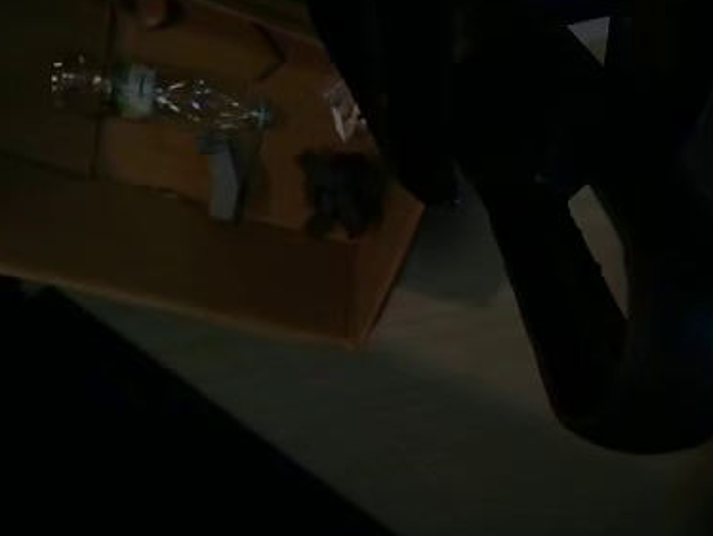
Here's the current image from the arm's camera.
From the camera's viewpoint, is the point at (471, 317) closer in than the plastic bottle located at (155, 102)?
No.

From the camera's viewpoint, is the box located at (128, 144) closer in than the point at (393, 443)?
Yes.

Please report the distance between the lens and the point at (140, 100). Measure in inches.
28.0 inches.

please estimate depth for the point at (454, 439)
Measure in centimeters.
99.5 centimeters.

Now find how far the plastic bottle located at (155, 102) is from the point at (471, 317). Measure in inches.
16.3 inches.

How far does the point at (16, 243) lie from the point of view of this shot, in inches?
27.3 inches.

